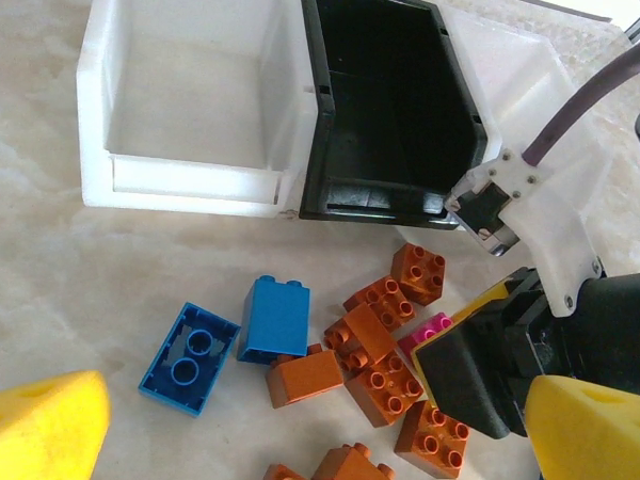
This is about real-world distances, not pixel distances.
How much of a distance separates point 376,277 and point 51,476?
0.237 m

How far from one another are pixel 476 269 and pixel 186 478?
0.246m

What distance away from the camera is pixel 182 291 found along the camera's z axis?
24.3 cm

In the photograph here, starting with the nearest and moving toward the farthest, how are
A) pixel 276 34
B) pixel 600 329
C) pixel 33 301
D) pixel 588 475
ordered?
pixel 588 475 < pixel 600 329 < pixel 33 301 < pixel 276 34

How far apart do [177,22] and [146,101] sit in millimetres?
73

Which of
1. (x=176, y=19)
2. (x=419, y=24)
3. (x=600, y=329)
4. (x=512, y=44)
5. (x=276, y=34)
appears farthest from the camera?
(x=512, y=44)

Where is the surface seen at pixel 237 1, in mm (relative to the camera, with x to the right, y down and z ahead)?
(-61, -176, 308)

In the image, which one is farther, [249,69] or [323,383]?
[249,69]

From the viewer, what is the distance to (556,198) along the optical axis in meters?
0.183

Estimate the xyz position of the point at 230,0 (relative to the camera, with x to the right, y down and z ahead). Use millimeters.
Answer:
(-66, -176, 306)

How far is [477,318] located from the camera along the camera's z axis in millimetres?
196

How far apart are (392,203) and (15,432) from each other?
24.2 centimetres

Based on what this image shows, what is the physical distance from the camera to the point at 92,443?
3.45 inches

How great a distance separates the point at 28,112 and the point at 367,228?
237mm

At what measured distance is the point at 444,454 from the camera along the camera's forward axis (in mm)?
231

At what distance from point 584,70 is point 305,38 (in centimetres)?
48.0

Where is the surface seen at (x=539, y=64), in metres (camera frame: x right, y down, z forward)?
(0.197, -0.158, 0.377)

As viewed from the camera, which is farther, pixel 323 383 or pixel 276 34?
pixel 276 34

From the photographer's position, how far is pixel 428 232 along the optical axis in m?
0.331

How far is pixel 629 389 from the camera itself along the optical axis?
166mm

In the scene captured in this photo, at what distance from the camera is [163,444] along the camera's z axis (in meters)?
0.205

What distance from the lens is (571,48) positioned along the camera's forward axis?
1.903ft
